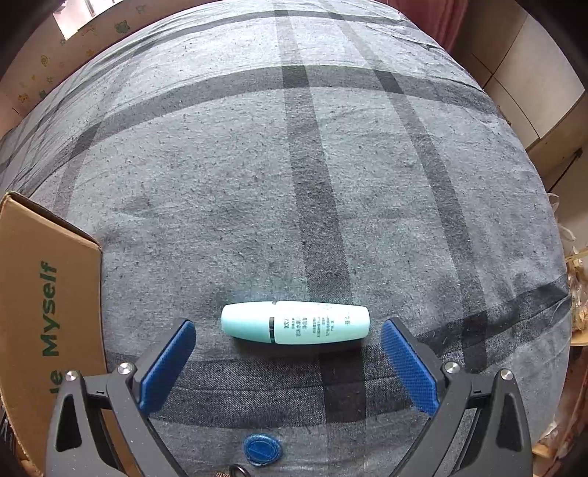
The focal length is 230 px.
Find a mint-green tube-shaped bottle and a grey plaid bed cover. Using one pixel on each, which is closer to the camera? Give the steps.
Mint-green tube-shaped bottle: at (282, 321), depth ≈ 12.3 cm
Grey plaid bed cover: at (264, 149), depth ≈ 17.4 cm
Depths: 12.3 < 17.4
Closer to the camera: mint-green tube-shaped bottle
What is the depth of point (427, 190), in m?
0.16
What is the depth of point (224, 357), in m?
0.14
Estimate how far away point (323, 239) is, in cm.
15.4
